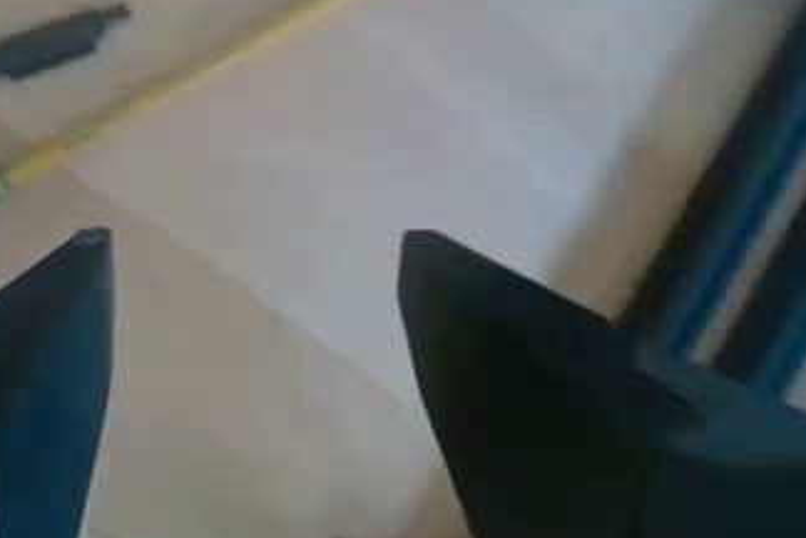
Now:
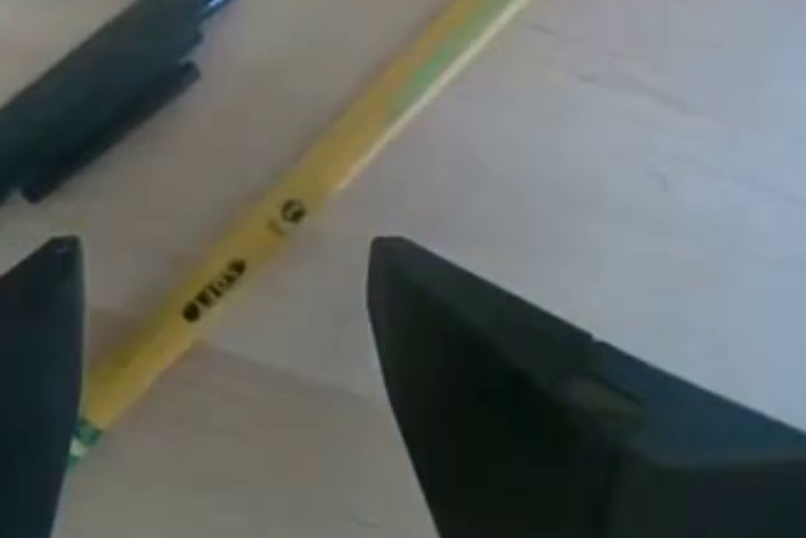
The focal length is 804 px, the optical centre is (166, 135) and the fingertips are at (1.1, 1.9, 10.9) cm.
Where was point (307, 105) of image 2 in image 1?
[148, 67]
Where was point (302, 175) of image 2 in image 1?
[134, 105]
